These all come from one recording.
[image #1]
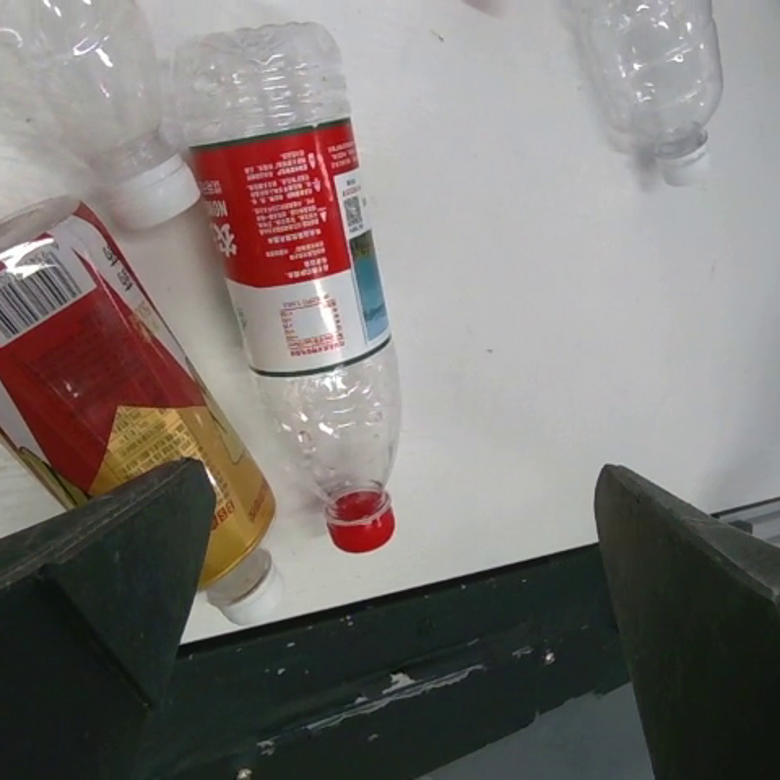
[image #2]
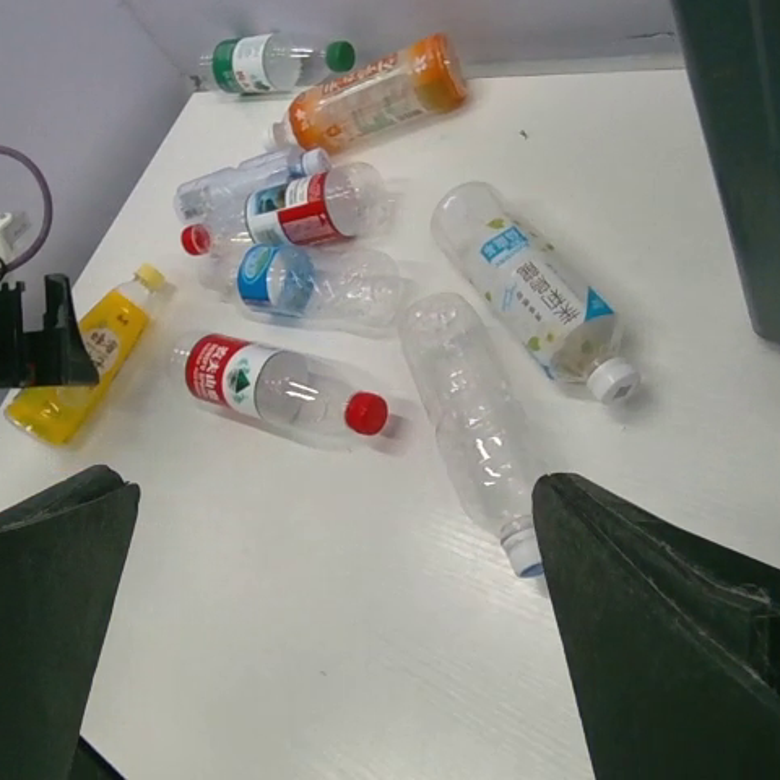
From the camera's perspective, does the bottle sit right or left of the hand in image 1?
Left.
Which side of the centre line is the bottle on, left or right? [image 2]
Right.
